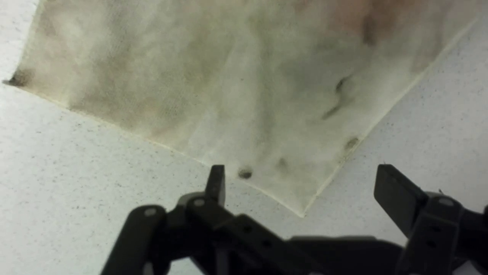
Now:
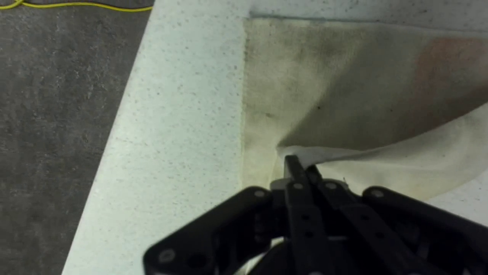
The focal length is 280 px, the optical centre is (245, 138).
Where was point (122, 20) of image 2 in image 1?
out of view
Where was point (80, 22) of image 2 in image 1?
out of view
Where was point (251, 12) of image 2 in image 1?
out of view
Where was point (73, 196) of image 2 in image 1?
out of view
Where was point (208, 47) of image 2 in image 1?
out of view
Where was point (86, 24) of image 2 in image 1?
out of view
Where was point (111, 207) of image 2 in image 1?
out of view
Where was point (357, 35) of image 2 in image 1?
out of view
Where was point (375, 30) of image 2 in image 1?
out of view
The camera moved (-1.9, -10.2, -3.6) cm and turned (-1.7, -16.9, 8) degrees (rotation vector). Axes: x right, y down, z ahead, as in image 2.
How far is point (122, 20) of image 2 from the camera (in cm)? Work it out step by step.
Match in image 1: out of view, so can't triangulate
Depth by eye ≈ 107.0 cm
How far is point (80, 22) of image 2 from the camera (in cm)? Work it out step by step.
Match in image 1: out of view, so can't triangulate
Depth by eye ≈ 108.8 cm
